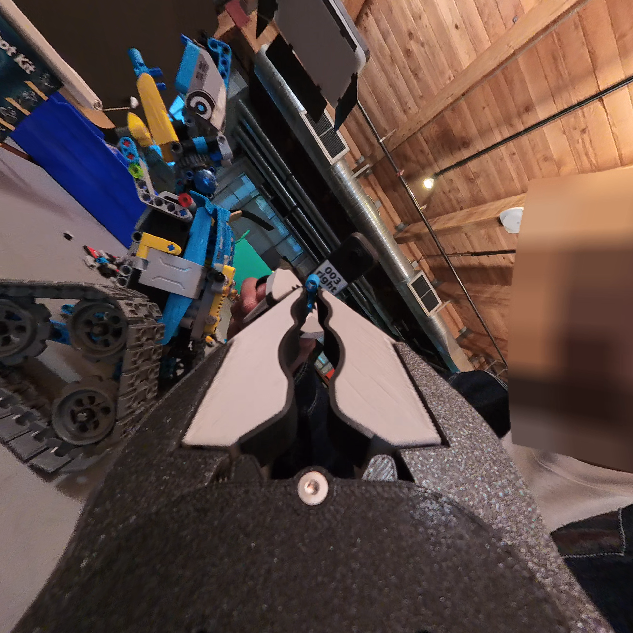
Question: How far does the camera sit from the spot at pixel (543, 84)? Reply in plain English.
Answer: Looking through the camera, the spot at pixel (543, 84) is about 2.00 meters away.

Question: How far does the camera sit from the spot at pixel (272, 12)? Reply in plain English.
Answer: Looking through the camera, the spot at pixel (272, 12) is about 0.69 meters away.

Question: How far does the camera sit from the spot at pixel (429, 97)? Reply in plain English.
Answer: Looking through the camera, the spot at pixel (429, 97) is about 2.74 meters away.

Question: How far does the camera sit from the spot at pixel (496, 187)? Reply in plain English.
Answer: Looking through the camera, the spot at pixel (496, 187) is about 2.84 meters away.

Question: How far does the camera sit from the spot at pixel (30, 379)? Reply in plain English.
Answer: Looking through the camera, the spot at pixel (30, 379) is about 0.15 meters away.

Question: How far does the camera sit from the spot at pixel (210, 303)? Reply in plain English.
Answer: Looking through the camera, the spot at pixel (210, 303) is about 0.21 meters away.

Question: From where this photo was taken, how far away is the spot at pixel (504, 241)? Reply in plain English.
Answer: The spot at pixel (504, 241) lies at roughly 3.19 meters from the camera.

